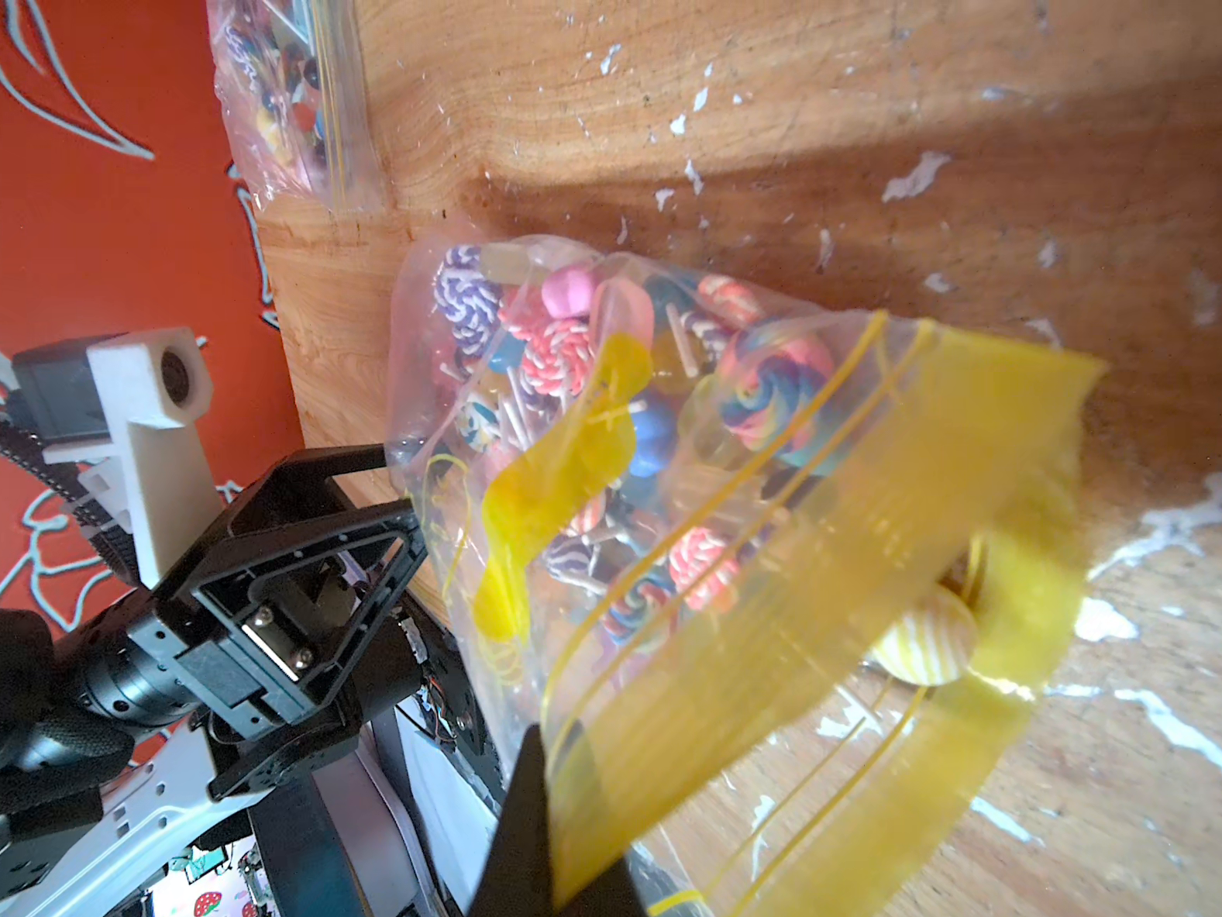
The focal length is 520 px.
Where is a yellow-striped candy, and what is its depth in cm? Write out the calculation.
Pixel: (928, 637)
Opposite edges: (899, 678), (968, 609)
Size in the image = sqrt((968 - 899)^2 + (678 - 609)^2) = 98 px
Physical size: about 1.9 cm
Depth = focal length * physical size / size in the image = 520 * 1.9 / 98 = 10.1 cm
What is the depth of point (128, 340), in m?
0.18
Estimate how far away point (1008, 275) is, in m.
0.10
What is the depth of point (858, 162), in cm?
11.2
